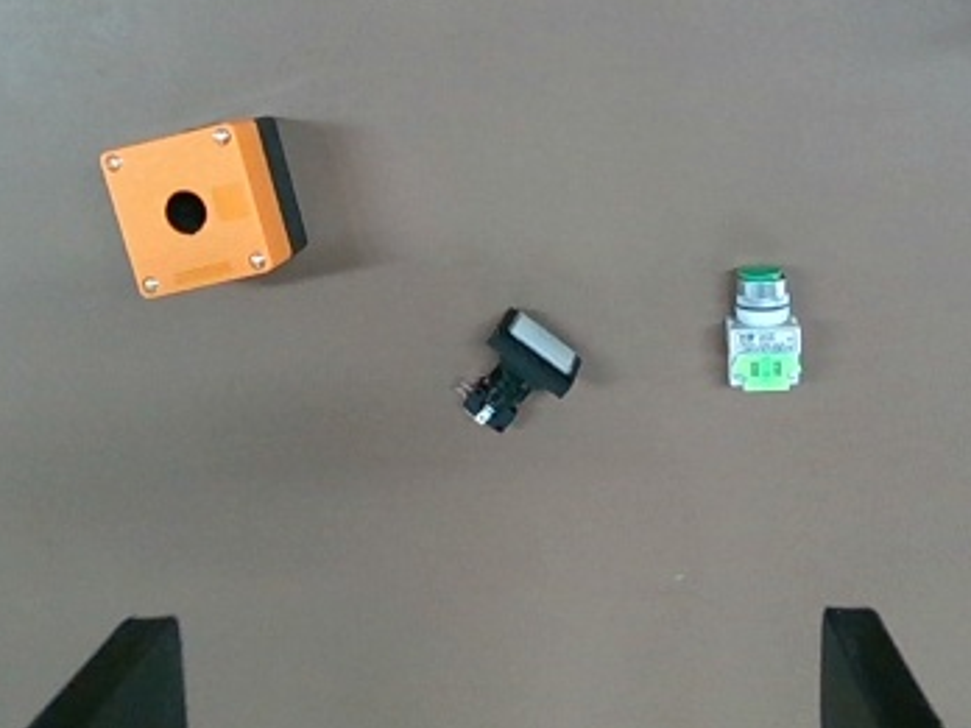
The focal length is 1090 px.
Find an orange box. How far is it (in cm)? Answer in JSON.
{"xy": [207, 196], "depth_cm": 53.1}
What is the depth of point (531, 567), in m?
0.627
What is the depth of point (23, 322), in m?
0.616
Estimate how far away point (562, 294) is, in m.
0.598
